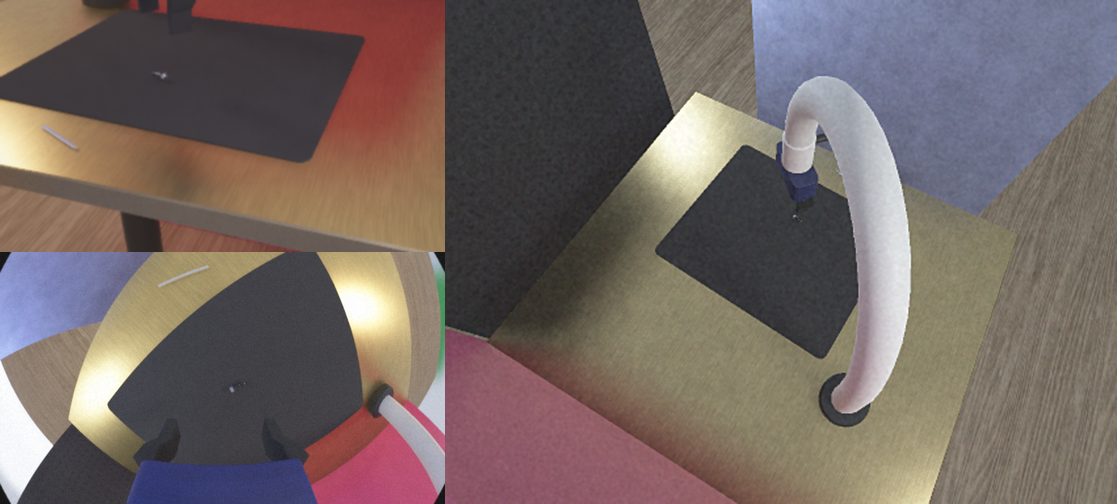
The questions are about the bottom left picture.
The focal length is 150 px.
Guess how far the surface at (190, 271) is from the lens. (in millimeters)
141 mm

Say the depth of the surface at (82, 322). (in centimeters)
43.4 cm

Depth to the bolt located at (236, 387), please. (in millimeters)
199 mm

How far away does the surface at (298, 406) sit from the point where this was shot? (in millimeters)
224 mm

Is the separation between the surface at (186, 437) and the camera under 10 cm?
nope

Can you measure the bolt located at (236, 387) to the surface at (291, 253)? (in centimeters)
19.0 cm

